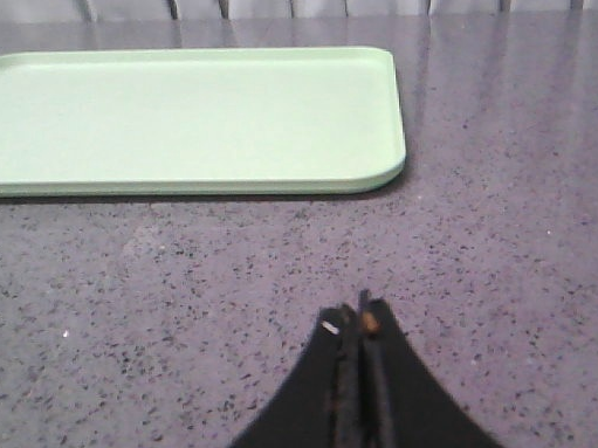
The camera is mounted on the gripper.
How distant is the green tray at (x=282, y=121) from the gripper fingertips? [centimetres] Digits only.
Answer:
31.0
